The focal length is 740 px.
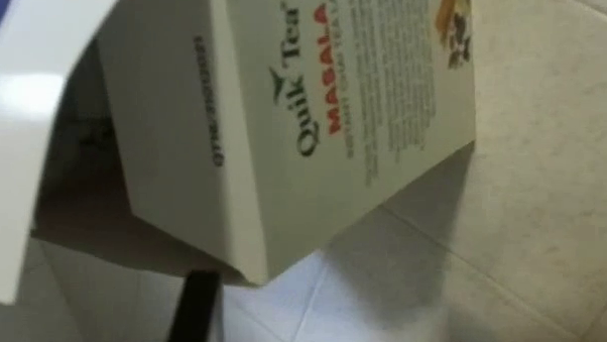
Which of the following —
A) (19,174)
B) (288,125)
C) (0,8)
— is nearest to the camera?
(19,174)

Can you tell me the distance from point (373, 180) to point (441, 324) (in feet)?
0.40

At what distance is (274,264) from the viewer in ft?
0.61

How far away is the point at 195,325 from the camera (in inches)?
5.09

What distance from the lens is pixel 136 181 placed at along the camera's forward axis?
0.694ft

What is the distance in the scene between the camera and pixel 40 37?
146mm

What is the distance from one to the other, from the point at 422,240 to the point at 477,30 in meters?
0.09

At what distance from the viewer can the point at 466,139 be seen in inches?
10.61

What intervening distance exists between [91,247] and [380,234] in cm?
14.0

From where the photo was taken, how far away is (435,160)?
24.9cm

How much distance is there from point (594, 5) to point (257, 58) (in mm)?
125

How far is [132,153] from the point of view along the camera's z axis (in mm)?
207

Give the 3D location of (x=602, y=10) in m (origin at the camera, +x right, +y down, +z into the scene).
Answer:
(0.094, -0.050, 0.240)

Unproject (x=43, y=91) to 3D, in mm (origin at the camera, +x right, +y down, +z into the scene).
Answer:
(-48, -15, 137)

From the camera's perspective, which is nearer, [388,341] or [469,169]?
[469,169]

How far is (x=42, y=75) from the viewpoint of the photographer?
0.457 feet

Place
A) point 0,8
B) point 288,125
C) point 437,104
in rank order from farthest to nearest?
point 437,104 > point 288,125 > point 0,8

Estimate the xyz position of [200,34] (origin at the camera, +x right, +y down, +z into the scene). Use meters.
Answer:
(-0.024, -0.031, 0.170)

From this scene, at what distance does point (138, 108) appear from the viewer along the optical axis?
0.20 m

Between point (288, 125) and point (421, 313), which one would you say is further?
point (421, 313)

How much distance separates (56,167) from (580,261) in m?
0.19

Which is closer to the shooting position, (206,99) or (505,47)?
(206,99)
